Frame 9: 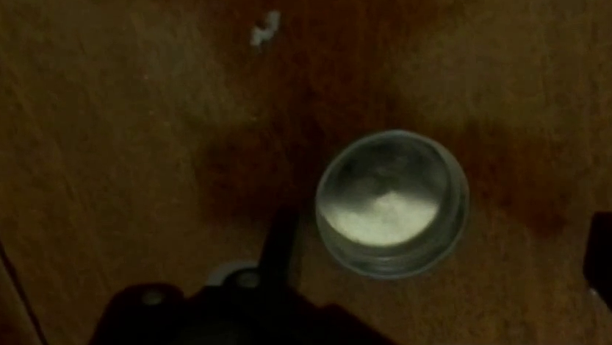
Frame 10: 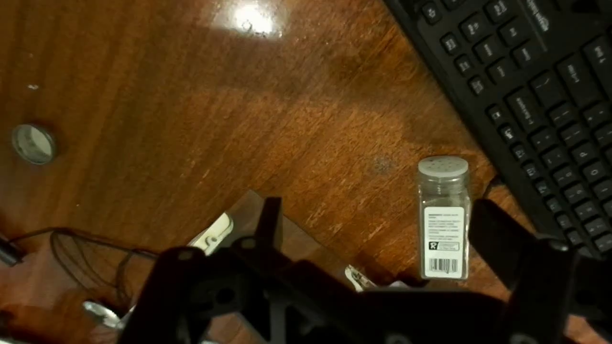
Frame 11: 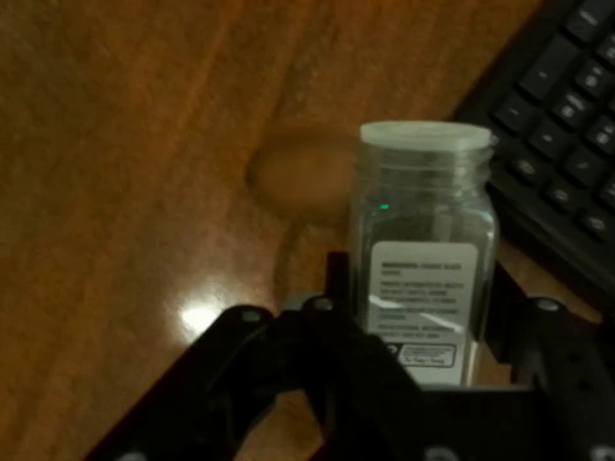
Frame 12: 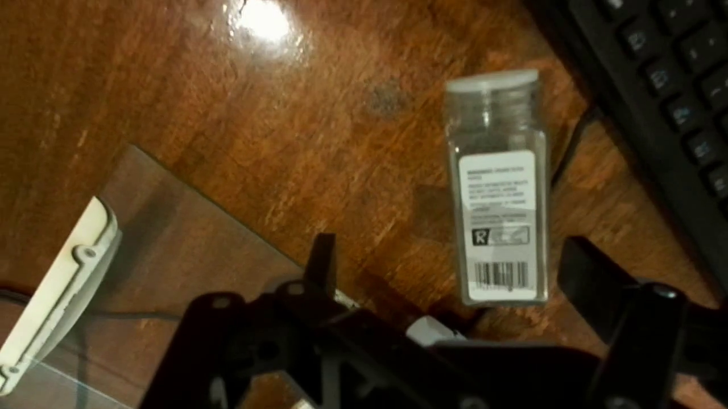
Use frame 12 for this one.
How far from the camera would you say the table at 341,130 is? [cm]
22.4 centimeters
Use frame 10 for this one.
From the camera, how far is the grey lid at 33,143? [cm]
37.6 centimeters
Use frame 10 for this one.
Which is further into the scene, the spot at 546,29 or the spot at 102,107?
the spot at 102,107
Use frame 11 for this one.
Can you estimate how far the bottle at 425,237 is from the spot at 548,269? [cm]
12.3 centimeters
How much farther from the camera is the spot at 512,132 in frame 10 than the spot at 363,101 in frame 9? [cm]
12.2 centimeters
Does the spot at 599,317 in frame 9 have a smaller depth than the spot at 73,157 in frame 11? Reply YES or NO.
YES
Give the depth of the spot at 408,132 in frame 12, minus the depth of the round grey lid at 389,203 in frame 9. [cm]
6.3 centimeters
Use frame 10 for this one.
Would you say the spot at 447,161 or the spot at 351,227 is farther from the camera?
the spot at 351,227
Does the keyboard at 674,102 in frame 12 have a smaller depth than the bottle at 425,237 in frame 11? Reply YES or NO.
NO
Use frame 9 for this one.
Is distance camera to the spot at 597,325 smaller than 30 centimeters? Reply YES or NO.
YES
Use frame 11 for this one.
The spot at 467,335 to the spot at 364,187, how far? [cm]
5.5 centimeters
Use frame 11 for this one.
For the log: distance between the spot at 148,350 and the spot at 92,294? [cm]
3.9 centimeters
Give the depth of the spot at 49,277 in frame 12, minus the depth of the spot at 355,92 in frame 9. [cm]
8.3 centimeters
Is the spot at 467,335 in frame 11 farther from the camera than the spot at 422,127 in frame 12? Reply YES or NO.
NO
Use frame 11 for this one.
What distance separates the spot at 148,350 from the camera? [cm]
22.7 centimeters
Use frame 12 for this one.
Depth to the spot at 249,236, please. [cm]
25.5 centimeters
